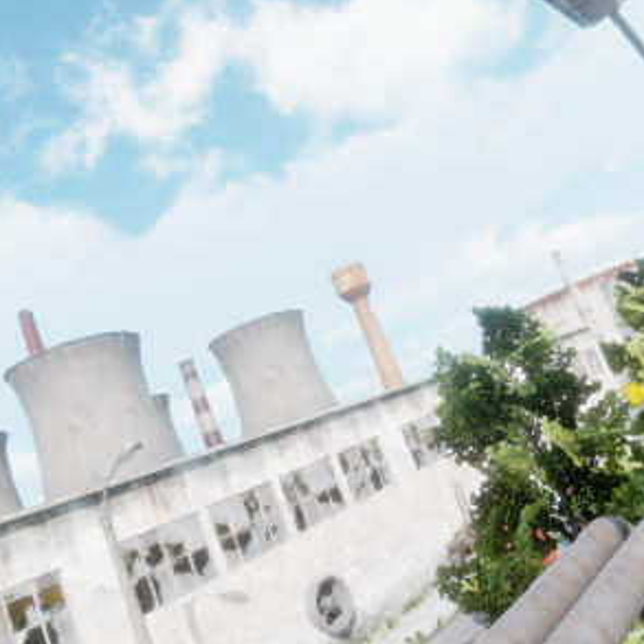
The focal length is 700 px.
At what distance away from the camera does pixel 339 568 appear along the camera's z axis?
31.6 m

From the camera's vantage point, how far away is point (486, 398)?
13450mm

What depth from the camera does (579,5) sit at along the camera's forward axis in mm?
4445

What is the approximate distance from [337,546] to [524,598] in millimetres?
24403

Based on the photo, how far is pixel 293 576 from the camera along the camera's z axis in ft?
97.2

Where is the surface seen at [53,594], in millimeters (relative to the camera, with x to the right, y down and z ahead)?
(-10932, 11246, 30370)

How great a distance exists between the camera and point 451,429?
44.3 ft

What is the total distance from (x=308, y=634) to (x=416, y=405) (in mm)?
15285

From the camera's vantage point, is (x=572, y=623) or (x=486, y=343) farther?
(x=486, y=343)

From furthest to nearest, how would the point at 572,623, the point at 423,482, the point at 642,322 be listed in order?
the point at 423,482, the point at 642,322, the point at 572,623

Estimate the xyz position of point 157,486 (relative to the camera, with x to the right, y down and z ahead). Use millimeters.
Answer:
(-6015, 6128, 26950)

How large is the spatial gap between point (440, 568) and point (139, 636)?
33.3 ft

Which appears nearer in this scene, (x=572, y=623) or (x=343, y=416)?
(x=572, y=623)

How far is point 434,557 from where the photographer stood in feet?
119

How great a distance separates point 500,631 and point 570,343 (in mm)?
56710

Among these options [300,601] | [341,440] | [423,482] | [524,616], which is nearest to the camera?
[524,616]

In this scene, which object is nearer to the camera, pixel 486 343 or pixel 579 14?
pixel 579 14

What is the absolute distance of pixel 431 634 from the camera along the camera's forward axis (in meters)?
28.3

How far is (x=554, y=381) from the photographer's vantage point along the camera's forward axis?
13056 mm

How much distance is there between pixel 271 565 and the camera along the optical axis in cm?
2909

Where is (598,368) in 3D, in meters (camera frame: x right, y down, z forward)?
(25.93, 4.31, 63.92)

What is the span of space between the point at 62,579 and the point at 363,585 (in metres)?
13.9

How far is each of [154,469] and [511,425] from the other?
16.6 metres
